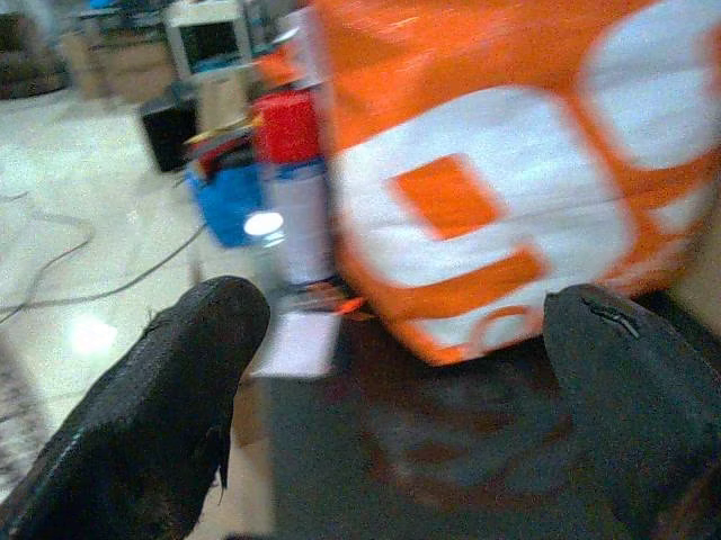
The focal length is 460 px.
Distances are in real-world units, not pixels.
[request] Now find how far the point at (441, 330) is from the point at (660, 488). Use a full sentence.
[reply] From the point at (660, 488) to the point at (441, 330) it is 12 inches.
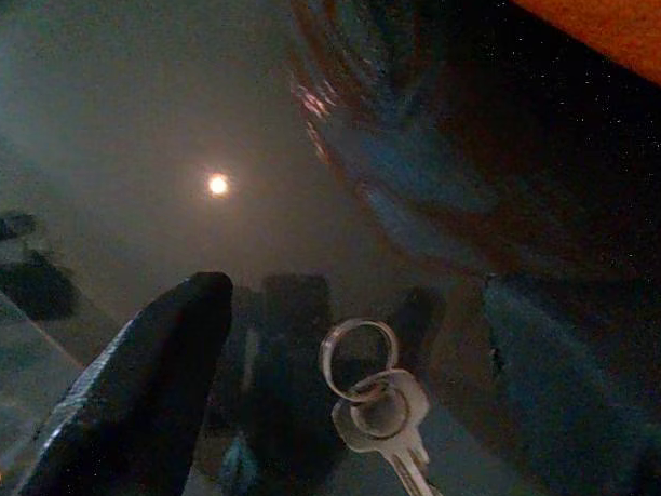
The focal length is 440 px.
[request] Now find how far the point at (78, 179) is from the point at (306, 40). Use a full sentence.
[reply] From the point at (306, 40) to the point at (78, 179) it is 3 inches.
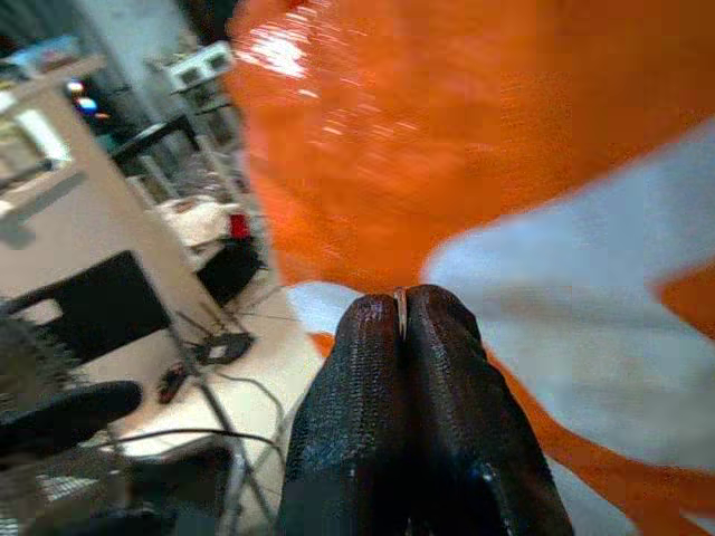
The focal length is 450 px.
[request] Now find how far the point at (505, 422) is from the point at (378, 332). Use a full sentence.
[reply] From the point at (378, 332) to the point at (505, 422) it is 1 inch.
